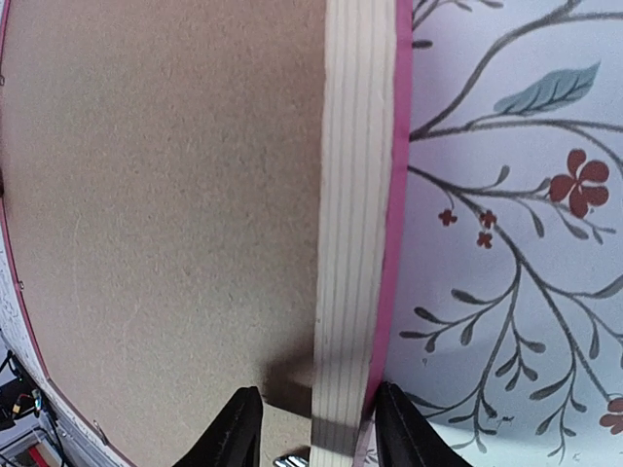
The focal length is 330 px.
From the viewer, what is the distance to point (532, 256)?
2.66 inches

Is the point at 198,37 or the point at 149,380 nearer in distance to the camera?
the point at 198,37

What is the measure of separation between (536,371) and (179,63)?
140mm

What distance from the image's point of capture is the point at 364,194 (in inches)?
2.71

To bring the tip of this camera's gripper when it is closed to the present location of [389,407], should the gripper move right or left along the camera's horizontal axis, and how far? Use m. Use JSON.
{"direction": "right", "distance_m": 0.019}

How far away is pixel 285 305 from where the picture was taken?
0.09m

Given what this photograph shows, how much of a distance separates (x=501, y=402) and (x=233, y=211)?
0.319 feet

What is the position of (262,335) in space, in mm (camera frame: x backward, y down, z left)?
(-100, 32, 16)

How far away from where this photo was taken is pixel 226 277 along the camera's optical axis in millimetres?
100

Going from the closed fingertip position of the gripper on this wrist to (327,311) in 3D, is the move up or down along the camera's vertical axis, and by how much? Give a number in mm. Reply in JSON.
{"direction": "up", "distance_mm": 33}

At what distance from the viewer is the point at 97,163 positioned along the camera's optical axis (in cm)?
11.7

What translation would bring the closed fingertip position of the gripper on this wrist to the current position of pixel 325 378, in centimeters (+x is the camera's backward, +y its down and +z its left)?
(1.0, -1.3, -0.2)

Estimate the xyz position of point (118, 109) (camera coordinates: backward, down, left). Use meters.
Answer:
(-0.105, -0.046, 0.074)

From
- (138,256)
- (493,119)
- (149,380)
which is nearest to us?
(493,119)

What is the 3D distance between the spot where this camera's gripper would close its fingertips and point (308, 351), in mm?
17

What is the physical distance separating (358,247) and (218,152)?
0.05 m

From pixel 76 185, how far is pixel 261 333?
0.11m

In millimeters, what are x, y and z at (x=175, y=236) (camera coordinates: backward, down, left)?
(-105, 2, 46)

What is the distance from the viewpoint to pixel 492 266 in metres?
0.07

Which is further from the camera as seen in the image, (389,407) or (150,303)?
(150,303)

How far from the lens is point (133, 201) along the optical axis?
0.364 feet

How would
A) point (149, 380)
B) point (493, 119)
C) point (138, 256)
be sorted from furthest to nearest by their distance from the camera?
point (149, 380) > point (138, 256) > point (493, 119)

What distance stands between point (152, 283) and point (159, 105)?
0.216 ft

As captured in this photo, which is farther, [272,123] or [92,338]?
[92,338]

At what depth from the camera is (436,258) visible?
78mm

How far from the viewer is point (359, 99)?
6.5 centimetres

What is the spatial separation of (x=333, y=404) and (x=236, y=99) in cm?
8.9
